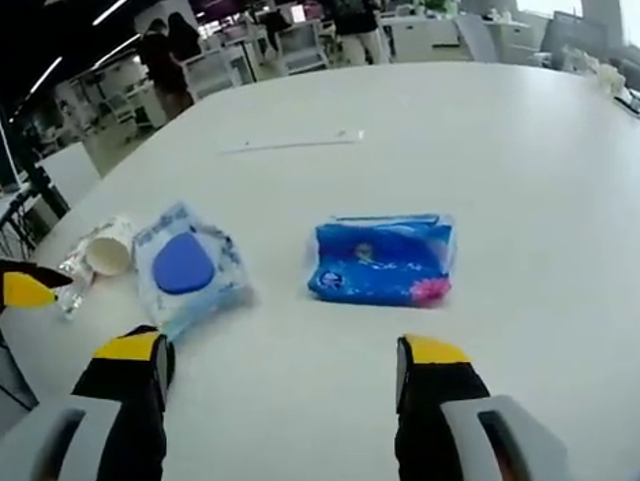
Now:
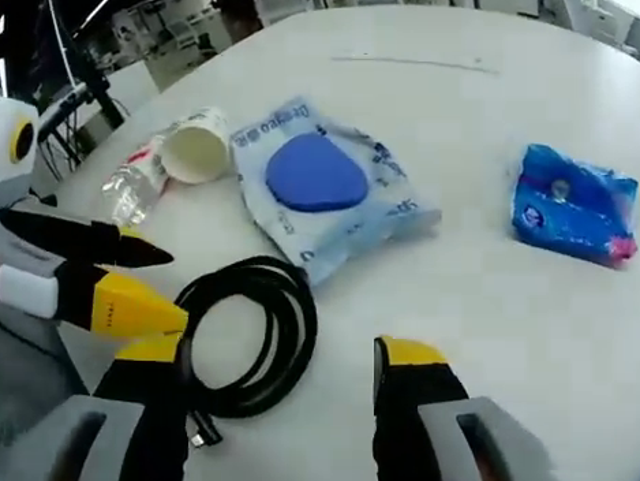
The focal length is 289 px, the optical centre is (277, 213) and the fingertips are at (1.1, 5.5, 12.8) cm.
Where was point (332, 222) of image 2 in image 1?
[186, 300]
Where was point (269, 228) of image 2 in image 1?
[150, 307]
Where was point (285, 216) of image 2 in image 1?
[161, 298]
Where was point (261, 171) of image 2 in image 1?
[150, 265]
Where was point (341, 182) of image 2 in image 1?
[196, 271]
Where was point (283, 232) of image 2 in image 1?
[157, 309]
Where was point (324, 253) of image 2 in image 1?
[177, 321]
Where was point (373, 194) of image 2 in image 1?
[215, 278]
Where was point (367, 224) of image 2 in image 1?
[204, 301]
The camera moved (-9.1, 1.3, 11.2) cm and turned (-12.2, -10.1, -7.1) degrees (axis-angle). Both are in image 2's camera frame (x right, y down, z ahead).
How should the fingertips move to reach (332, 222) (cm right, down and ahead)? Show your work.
In image 1: (186, 300)
Lens distortion: too large to triangulate
Estimated depth ≈ 20.9 cm
Right of the camera = (x - centre x) × depth / focal length = (332 - 277) × 20.9 / 289 = 4.0 cm
Down from the camera = (y - centre y) × depth / focal length = (222 - 213) × 20.9 / 289 = 0.7 cm
From the fingertips = (right, down, depth) - fingertips = (4.0, 0.7, 20.9) - (1.1, 5.5, 12.8) = (2.9, -4.8, 8.1) cm
Between the fingers? no
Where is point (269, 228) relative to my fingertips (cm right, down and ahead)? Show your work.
In image 1: (150, 307)
Lens distortion: too large to triangulate
Estimated depth ≈ 21.5 cm
Right of the camera = (x - centre x) × depth / focal length = (269 - 277) × 21.5 / 289 = -0.6 cm
Down from the camera = (y - centre y) × depth / focal length = (228 - 213) × 21.5 / 289 = 1.1 cm
From the fingertips = (right, down, depth) - fingertips = (-0.6, 1.1, 21.5) - (1.1, 5.5, 12.8) = (-1.7, -4.4, 8.7) cm
Between the fingers? no
